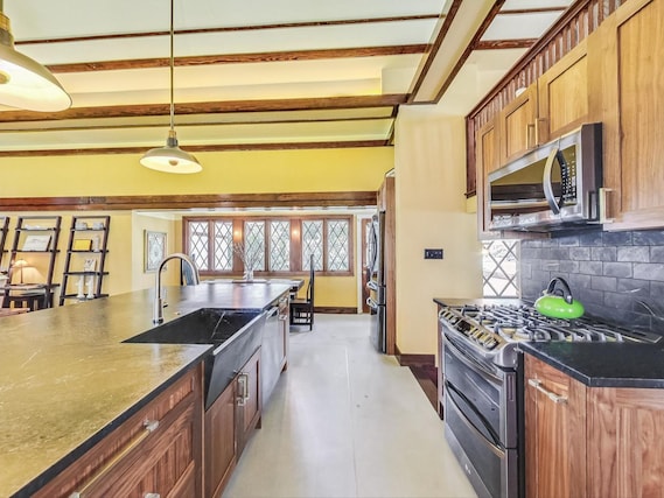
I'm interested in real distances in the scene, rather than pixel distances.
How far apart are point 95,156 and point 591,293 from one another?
19.7 feet

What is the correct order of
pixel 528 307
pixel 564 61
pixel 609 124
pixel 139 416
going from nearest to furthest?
1. pixel 139 416
2. pixel 609 124
3. pixel 564 61
4. pixel 528 307

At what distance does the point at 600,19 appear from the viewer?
1599 millimetres

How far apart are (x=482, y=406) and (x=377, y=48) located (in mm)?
2999

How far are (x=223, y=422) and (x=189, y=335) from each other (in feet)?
2.32

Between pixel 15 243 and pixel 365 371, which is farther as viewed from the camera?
pixel 15 243

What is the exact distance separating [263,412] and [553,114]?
2571mm

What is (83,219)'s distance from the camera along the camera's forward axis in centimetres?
541

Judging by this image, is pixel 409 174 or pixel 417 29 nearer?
pixel 417 29

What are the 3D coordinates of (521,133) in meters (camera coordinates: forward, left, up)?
(1.89, -1.03, 0.64)

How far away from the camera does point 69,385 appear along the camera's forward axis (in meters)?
0.90

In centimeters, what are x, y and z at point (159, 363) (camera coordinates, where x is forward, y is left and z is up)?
(110, 58, -38)

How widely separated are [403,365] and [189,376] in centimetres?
273

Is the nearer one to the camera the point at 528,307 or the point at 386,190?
the point at 528,307

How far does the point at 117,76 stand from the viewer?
3.53 meters

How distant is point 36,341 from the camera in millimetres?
1332

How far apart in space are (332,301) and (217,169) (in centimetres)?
341

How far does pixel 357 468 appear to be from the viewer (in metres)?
1.90

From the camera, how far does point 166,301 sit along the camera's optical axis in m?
2.47

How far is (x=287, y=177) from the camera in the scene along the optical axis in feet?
15.5

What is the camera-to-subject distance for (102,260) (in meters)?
5.36

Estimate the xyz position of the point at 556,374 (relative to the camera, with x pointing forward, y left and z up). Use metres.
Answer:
(1.20, -0.78, -0.44)

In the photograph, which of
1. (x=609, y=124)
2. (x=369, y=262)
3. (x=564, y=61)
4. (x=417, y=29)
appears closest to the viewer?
(x=609, y=124)
